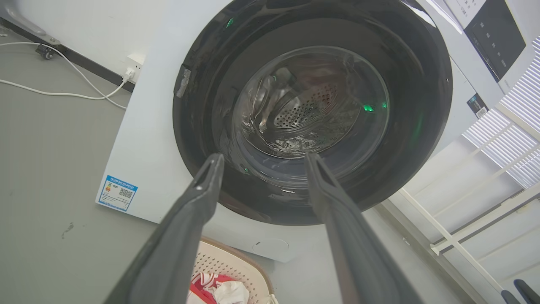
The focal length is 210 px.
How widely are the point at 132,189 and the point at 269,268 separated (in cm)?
50.2

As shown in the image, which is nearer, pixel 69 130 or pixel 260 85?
pixel 260 85

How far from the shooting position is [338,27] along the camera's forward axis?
30.6cm

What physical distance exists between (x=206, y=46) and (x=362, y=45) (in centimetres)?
24.0

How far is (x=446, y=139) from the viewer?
0.491 m

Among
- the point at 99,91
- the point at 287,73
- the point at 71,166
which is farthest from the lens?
the point at 99,91

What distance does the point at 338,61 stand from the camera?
14.20 inches

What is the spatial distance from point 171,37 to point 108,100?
30.61 inches

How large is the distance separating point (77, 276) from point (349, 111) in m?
0.685

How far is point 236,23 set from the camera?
285 millimetres

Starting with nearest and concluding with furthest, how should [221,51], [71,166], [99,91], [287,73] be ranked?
[221,51] < [287,73] < [71,166] < [99,91]

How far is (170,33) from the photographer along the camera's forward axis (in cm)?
30.8

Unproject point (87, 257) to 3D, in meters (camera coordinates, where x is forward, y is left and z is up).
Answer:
(0.457, 0.418, -0.258)

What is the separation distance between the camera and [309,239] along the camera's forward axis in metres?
0.662

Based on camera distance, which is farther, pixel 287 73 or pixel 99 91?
pixel 99 91

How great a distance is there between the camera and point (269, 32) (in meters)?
0.304

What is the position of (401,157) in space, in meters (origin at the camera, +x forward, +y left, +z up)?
(0.428, -0.278, -0.024)

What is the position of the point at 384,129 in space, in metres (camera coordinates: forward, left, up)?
(0.414, -0.232, 0.032)

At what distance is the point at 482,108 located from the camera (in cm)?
47.9

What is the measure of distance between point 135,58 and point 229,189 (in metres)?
0.869

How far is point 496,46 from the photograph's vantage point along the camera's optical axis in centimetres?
39.5

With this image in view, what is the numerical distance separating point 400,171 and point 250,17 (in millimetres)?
419

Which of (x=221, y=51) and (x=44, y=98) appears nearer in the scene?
(x=221, y=51)
